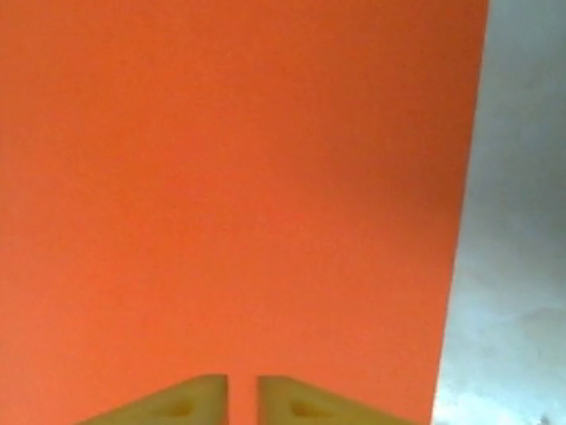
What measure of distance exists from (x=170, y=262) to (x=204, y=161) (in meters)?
0.030

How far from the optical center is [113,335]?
182 mm

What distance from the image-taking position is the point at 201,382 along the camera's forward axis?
8.7cm

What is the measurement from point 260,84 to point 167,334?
0.241 feet

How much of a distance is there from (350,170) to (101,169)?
7.7 cm

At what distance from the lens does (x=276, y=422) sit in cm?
7.7

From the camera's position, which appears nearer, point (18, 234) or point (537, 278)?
point (537, 278)

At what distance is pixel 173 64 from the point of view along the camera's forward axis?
0.160m

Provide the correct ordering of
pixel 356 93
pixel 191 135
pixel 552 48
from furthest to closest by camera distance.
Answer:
pixel 191 135 > pixel 356 93 > pixel 552 48

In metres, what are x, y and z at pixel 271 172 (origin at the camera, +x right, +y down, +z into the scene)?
(-0.003, -0.010, 0.148)

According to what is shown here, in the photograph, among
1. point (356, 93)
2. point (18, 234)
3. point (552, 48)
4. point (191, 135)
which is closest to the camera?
point (552, 48)

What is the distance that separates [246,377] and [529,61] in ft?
0.323

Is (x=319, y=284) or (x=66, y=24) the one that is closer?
(x=319, y=284)

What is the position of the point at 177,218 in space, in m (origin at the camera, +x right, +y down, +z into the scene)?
(-0.028, 0.002, 0.166)

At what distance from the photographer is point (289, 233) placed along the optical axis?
0.485ft

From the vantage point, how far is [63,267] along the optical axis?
187 millimetres

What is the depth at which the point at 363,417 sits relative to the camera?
7.9 centimetres

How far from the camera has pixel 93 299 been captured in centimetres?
18.4

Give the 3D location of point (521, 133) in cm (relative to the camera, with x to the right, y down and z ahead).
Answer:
(4.3, -1.4, 11.6)

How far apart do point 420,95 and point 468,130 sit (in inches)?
0.46

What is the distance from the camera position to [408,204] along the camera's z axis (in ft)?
0.429
